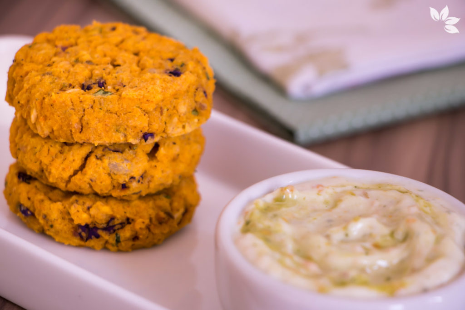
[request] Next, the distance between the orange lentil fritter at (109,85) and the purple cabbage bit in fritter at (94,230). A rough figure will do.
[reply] Approximately 5 centimetres
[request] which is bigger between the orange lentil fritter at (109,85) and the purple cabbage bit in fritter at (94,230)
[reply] The orange lentil fritter
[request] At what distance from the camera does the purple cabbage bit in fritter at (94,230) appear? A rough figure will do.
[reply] Approximately 28 centimetres
